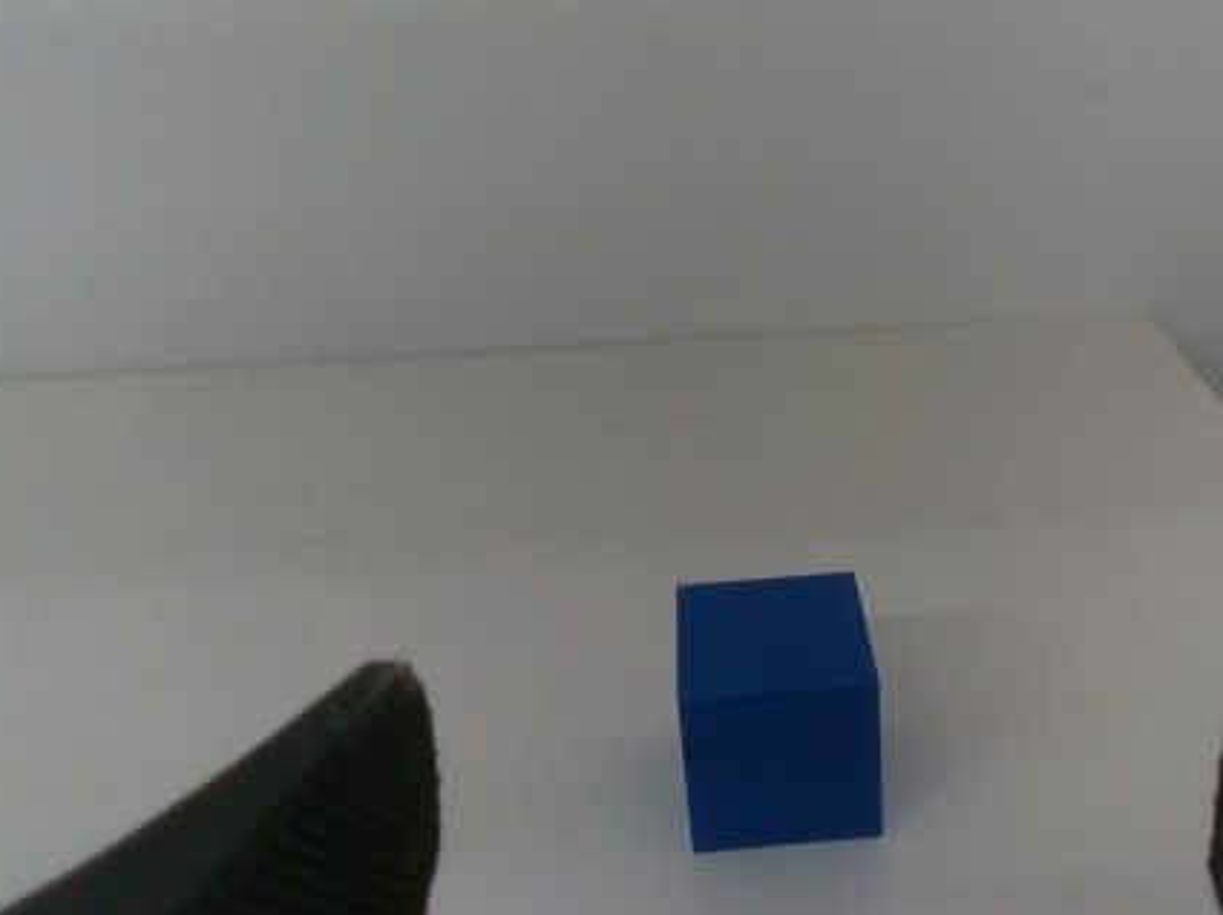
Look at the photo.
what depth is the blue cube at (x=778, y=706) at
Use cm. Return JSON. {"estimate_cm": 31.4}
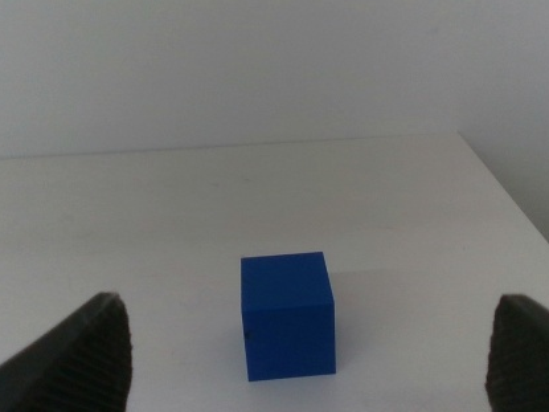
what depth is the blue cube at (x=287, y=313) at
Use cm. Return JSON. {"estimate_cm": 31.4}
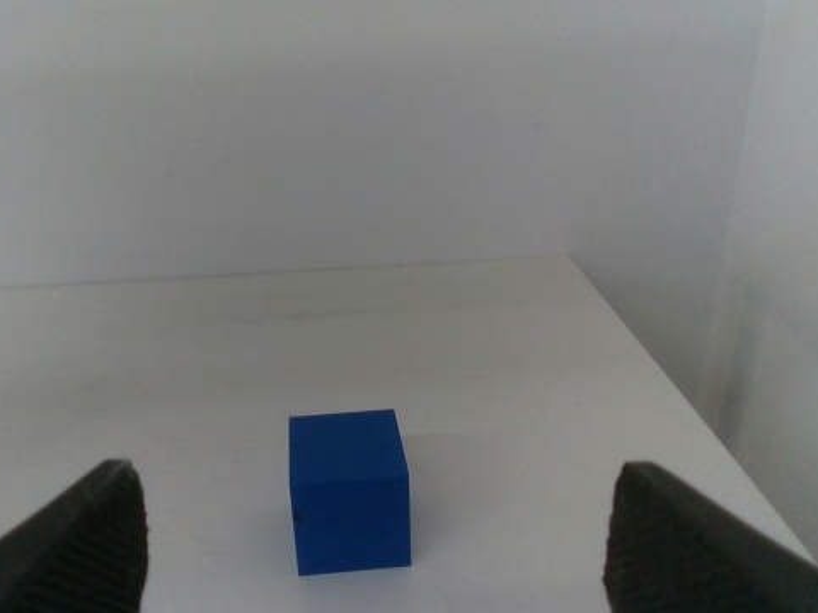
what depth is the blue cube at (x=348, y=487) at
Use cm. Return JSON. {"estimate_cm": 31.4}
